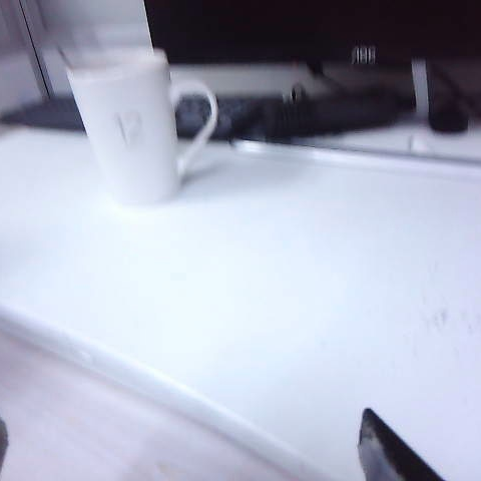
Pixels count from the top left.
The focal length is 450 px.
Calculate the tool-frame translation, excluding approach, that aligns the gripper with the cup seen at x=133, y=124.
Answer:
left 7.2 centimetres, down 3.5 centimetres
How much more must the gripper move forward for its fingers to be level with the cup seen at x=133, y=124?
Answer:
30.7 centimetres
